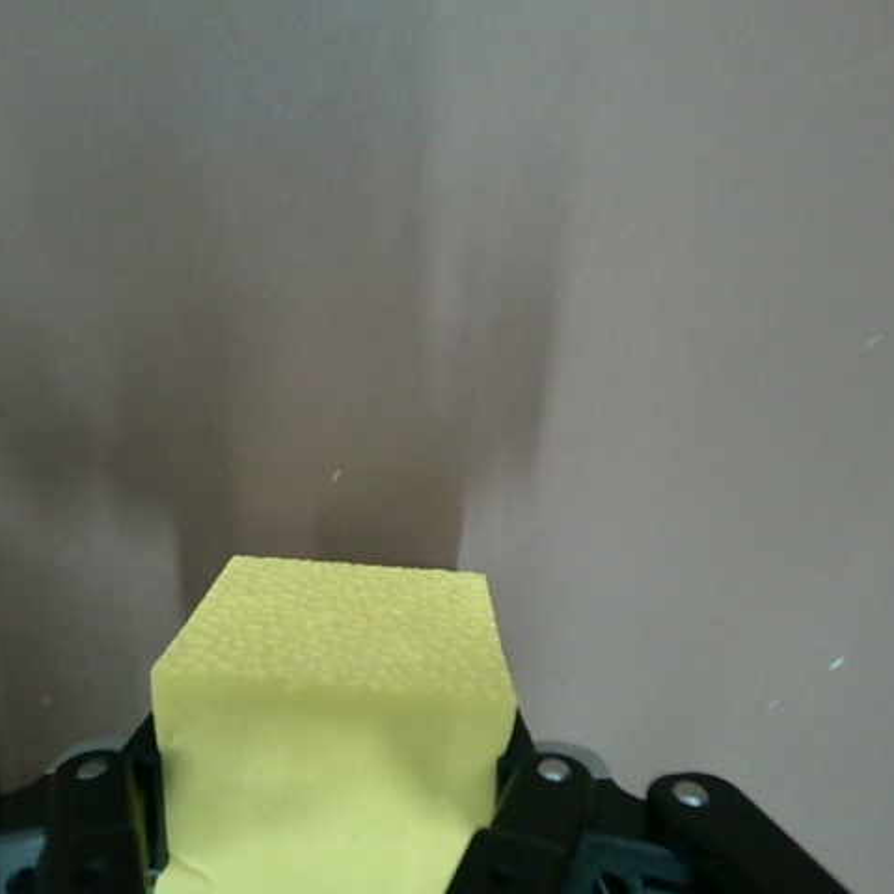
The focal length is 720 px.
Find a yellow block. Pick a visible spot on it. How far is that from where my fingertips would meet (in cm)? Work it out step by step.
Where the fingertips would meet: pixel (342, 727), depth: about 16.4 cm
Yellow block: pixel (334, 699), depth: about 11.6 cm
Ahead = object depth - fingertip depth = 11.6 - 16.4 = -4.8 cm
Right of the fingertips: about 0.2 cm
Down from the fingertips: about -2.3 cm
Total distance = sqrt(ahead^2 + right^2 + down^2) = sqrt((-4.8)^2 + 0.2^2 + (-2.3)^2) = 5.3 cm
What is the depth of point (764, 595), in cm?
20.6
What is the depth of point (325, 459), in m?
0.182
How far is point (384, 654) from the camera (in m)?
0.127
